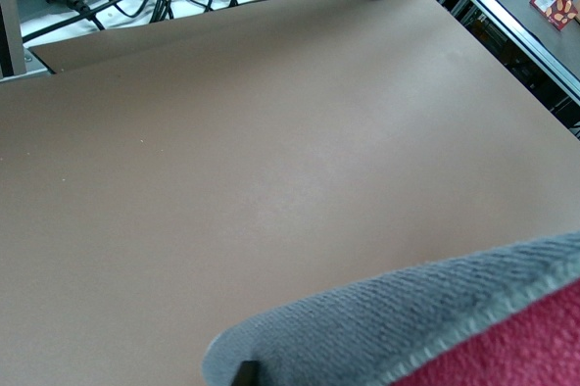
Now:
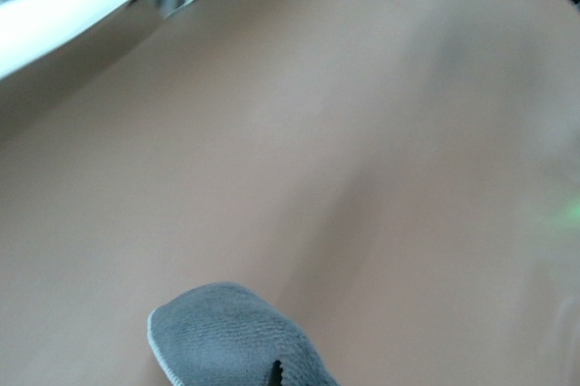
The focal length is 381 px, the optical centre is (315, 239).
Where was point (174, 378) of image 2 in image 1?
moved
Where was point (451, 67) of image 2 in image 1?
[423, 192]
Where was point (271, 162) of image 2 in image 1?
[83, 336]
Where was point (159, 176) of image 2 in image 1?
out of view
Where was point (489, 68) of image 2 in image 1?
[474, 195]
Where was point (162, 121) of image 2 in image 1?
out of view
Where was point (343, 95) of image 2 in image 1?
[253, 224]
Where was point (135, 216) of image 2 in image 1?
out of view
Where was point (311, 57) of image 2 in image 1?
[214, 168]
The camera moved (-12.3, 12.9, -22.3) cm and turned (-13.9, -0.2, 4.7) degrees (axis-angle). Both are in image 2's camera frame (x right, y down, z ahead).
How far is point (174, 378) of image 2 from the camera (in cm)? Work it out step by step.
In image 1: it moved, so can't triangulate
Depth ~ 20.3 cm
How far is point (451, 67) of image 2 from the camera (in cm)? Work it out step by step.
In image 1: (423, 192)
Lens distortion: small
Without the rotation = (423, 192) rotated by (13.9, 0.2, -4.7) degrees = (423, 84)
Disparity in x = 423 - 451 = -28 px
Pixels from centre = 423 - 315 = 108 px
Depth = (focal length * move right - pixels from centre * move ahead) / disparity = (381 * (-12.3) - 108 * (-22.3)) / (-28) = (-4686.3 - (-2408.4)) / (-28) = -2277.9 / (-28) = 81.4 cm
